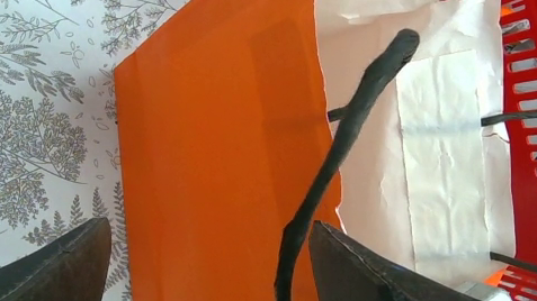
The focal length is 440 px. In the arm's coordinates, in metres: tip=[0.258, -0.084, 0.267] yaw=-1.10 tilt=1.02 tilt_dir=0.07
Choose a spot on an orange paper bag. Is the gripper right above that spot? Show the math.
Orange paper bag: pixel (224, 124)
Spot straight below the gripper: (51, 208)
Error right in the image ~ 0.053 m
Error up in the image ~ 0.051 m
Image right, in the arm's axes = (cos(yaw), sin(yaw)) = (cos(-1.10), sin(-1.10)) = (0.454, -0.891)
Image up, in the arm's axes = (-sin(yaw), cos(yaw)) = (0.891, 0.454)
Move = error right * image right + error up * image up = 0.053 * (0.454, -0.891) + 0.051 * (0.891, 0.454) = (0.070, -0.024) m
Target = tip + move = (0.258, -0.084) + (0.070, -0.024) = (0.328, -0.108) m
Length of the move = sqrt(0.070**2 + (-0.024)**2) = 0.074 m
Lined up (within 0.02 m)? 0.074 >= 0.02, so no
